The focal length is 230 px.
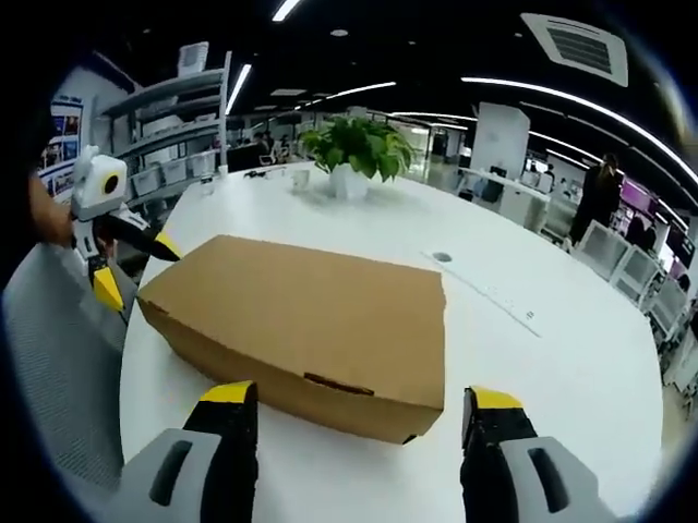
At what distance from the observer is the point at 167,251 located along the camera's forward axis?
216 mm

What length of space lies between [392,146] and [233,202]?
0.58m

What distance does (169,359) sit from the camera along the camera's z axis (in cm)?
20.3

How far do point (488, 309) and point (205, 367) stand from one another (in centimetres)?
39.0

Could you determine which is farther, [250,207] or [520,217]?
[520,217]

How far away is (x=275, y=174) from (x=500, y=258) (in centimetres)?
113.3

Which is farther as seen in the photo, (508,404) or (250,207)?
(250,207)

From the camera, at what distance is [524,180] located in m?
3.83

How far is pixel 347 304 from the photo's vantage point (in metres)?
0.18

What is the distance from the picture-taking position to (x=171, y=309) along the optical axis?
0.15 meters

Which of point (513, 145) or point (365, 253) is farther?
point (513, 145)

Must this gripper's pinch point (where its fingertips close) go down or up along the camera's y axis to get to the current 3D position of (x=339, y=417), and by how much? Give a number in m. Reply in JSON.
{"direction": "down", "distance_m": 0.046}

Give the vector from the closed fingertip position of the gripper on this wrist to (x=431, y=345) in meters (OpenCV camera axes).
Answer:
(0.037, -0.011, 0.017)

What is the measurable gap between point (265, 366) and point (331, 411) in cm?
5.7

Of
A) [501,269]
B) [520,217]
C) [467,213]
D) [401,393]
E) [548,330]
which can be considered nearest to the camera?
[401,393]

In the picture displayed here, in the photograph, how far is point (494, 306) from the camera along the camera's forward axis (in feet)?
1.10

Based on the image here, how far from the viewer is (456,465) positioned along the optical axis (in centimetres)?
14.4

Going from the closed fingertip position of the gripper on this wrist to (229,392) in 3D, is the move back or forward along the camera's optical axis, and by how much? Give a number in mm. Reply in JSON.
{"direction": "back", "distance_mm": 39}

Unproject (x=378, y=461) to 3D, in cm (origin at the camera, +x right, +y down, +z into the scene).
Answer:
(1.7, 15.5, 15.2)

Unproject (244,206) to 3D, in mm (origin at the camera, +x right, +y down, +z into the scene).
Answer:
(-378, -243, 667)

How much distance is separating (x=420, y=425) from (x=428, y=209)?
719mm

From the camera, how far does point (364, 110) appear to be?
517.5 centimetres

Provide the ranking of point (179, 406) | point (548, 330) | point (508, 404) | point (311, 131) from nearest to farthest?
point (508, 404), point (179, 406), point (548, 330), point (311, 131)

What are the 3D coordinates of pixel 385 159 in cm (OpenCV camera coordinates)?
(7.8, -36.4, 62.6)

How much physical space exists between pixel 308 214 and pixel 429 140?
232.51 inches

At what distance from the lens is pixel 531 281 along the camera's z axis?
1.347 feet

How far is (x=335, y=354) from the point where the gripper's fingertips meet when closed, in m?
0.03
